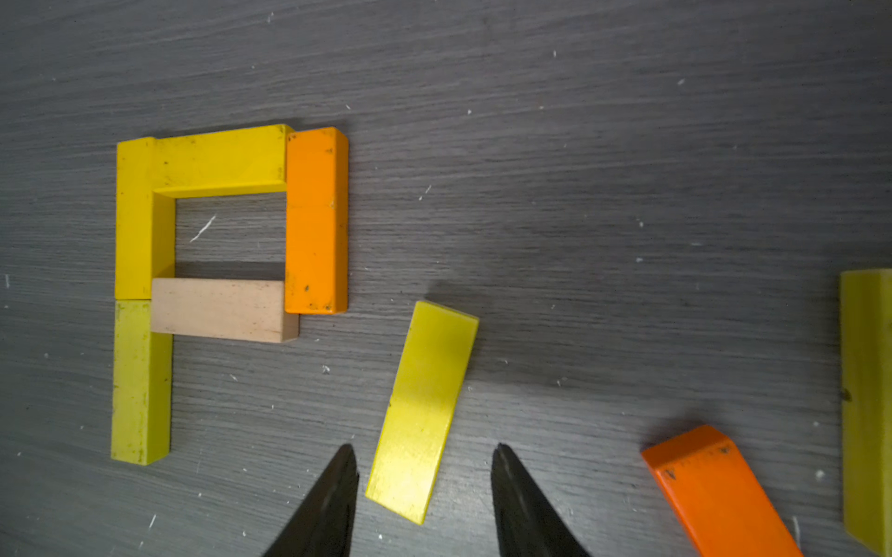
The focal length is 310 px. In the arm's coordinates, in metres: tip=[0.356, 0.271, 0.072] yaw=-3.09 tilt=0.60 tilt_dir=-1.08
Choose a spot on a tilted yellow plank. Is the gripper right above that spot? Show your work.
Tilted yellow plank: at (424, 410)
Where the gripper would land: (466, 403)
Gap right in the image ≈ -0.015 m
Gap up in the image ≈ 0.000 m
Image right, in the arm's axes = (cos(yaw), sin(yaw)) = (cos(-3.09), sin(-3.09)) = (-0.999, -0.052)
Image up, in the arm's axes = (-sin(yaw), cos(yaw)) = (0.052, -0.999)
Move = gap right · image right + gap up · image up = -0.015 · (-0.999, -0.052) + 0.000 · (0.052, -0.999) = (0.015, 0.001) m
Target = tip + move = (0.356, 0.271) + (0.015, 0.001) = (0.371, 0.272) m
Length of the move = √(0.015² + 0.001²) = 0.015 m
Lined up (within 0.02 m)? 0.015 < 0.02, so yes
